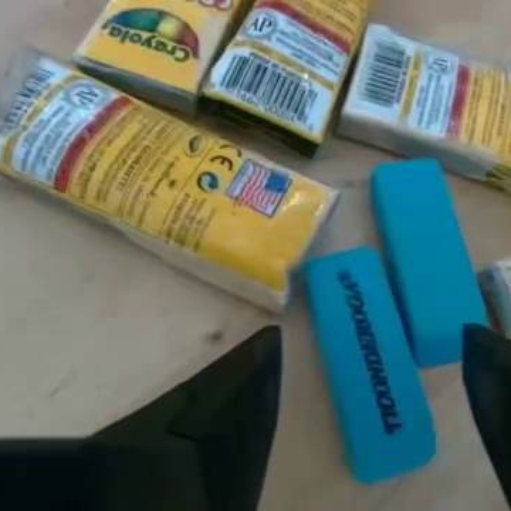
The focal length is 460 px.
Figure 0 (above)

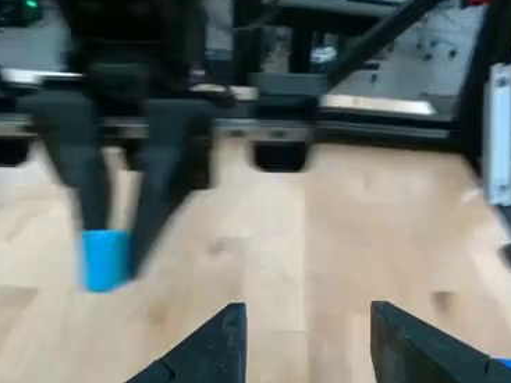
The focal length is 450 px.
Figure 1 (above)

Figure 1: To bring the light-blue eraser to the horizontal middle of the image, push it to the right.
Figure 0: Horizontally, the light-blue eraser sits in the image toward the right.
